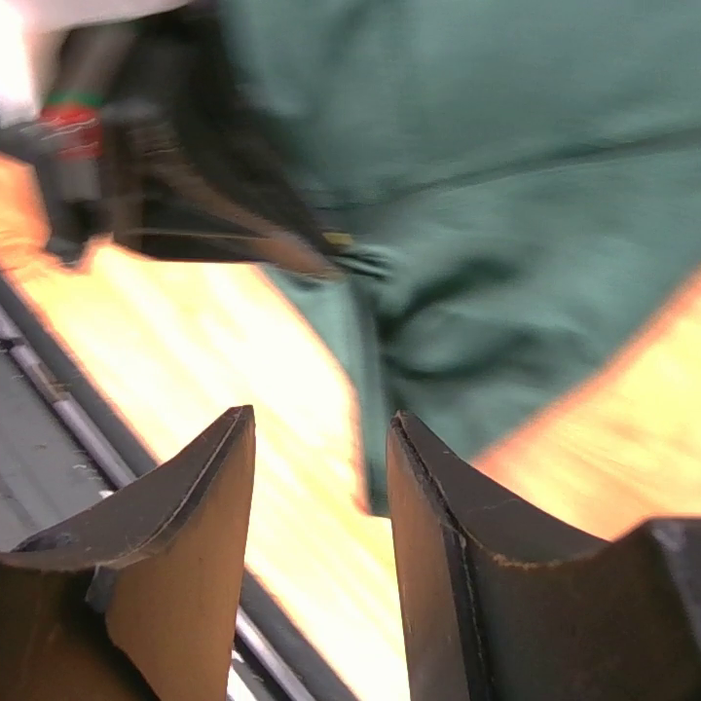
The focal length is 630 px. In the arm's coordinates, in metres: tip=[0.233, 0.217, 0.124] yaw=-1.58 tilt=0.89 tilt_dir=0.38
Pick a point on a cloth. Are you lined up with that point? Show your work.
Cloth: pixel (542, 144)
Going straight down, the gripper lands at: (442, 370)
Error right in the picture ~ 0.037 m
Error up in the picture ~ 0.084 m
Picture right, in the arm's axes = (cos(yaw), sin(yaw)) = (cos(-1.58), sin(-1.58)) = (-0.009, -1.000)
Picture up, in the arm's axes = (-sin(yaw), cos(yaw)) = (1.000, -0.009)
Move = error right * picture right + error up * picture up = 0.037 * (-0.009, -1.000) + 0.084 * (1.000, -0.009) = (0.084, -0.038) m
New position = tip + move = (0.233, 0.217) + (0.084, -0.038) = (0.317, 0.179) m
Length of the move = sqrt(0.084**2 + (-0.038)**2) = 0.092 m
Lined up (within 0.02 m)? 0.092 >= 0.02, so no
